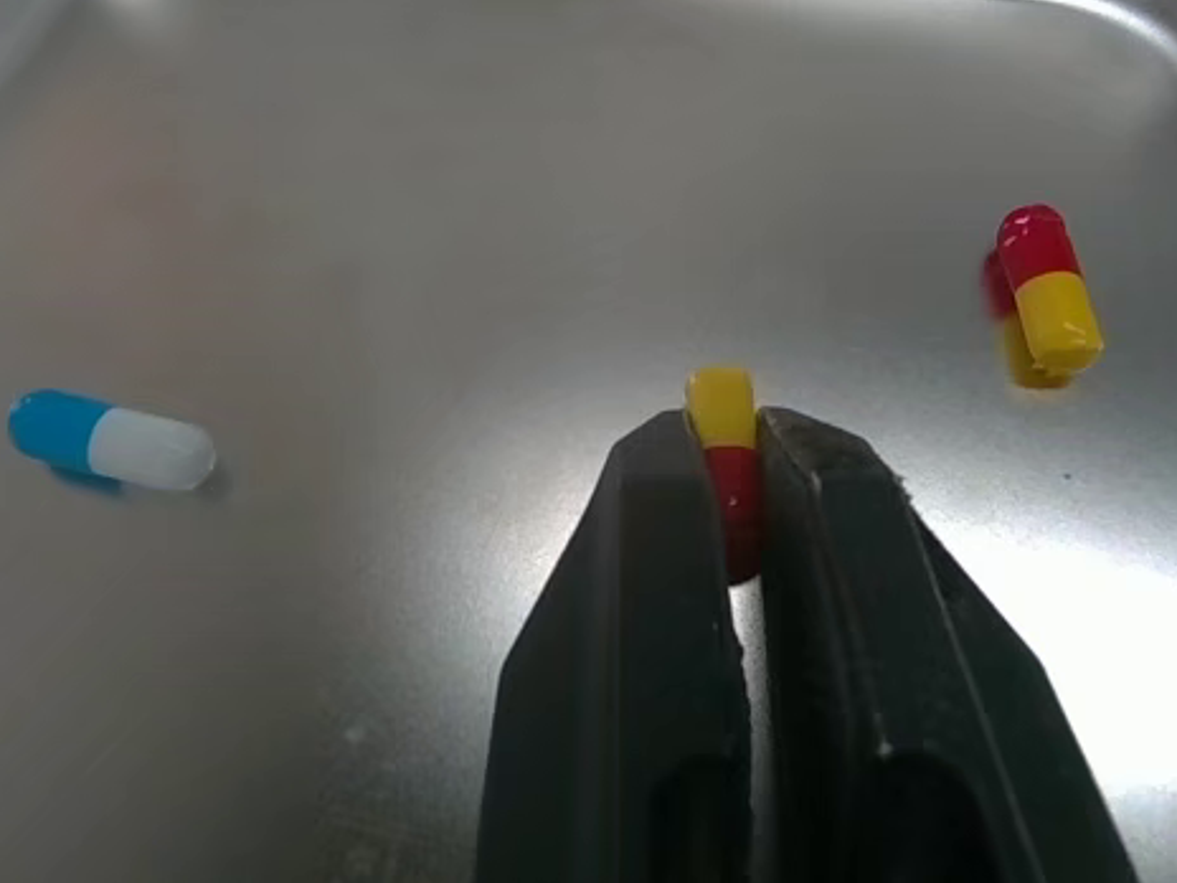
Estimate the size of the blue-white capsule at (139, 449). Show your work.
Actual size ≈ 2.1 cm
Endpoints: (9, 416), (210, 467)
Size in the image = √((210 − 9)² + (467 − 416)²) = 207 px
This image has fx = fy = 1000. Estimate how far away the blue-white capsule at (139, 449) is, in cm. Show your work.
Distance from the camera = focal length × actual size ÷ size in the image = 1000 × 2.1 ÷ 207 = 10.1 cm
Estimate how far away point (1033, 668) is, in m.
0.066
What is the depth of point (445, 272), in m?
0.119
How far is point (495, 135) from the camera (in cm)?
12.9
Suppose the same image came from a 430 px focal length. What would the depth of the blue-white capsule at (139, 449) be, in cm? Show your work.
Distance from the camera = focal length × actual size ÷ size in the image = 430 × 2.1 ÷ 207 = 4.4 cm
